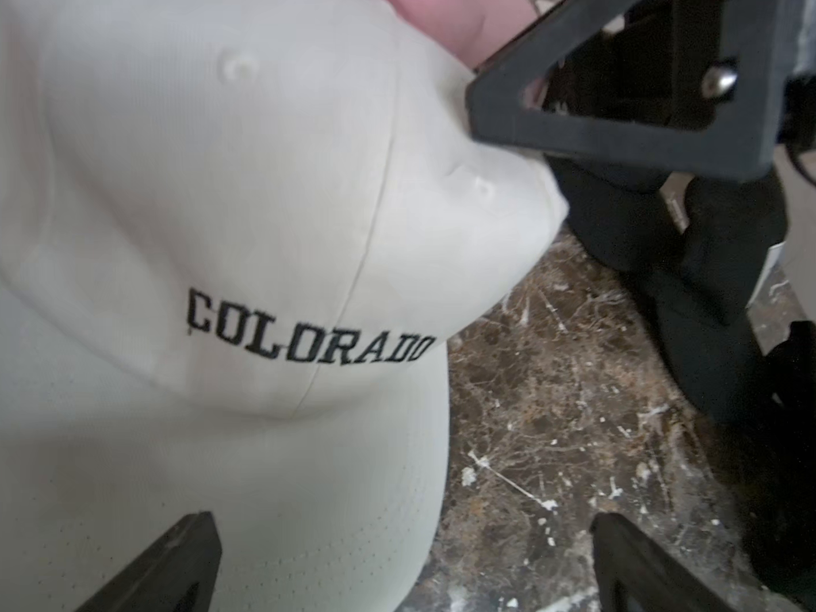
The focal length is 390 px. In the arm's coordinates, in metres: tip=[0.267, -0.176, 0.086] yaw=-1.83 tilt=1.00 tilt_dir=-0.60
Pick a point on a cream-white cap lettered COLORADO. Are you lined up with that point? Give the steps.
Cream-white cap lettered COLORADO: pixel (217, 192)
Going straight down, the gripper lands at: (325, 522)
Error right in the picture ~ -0.056 m
Error up in the picture ~ 0.074 m
Picture right, in the arm's axes = (cos(yaw), sin(yaw)) = (cos(-1.83), sin(-1.83)) = (-0.256, -0.967)
Picture up, in the arm's axes = (-sin(yaw), cos(yaw)) = (0.967, -0.256)
Move = error right * picture right + error up * picture up = -0.056 * (-0.256, -0.967) + 0.074 * (0.967, -0.256) = (0.086, 0.035) m
New position = tip + move = (0.267, -0.176) + (0.086, 0.035) = (0.353, -0.141) m
Distance to move = sqrt(0.086**2 + 0.035**2) = 0.093 m
Lined up (within 0.02 m)? 0.093 >= 0.02, so no
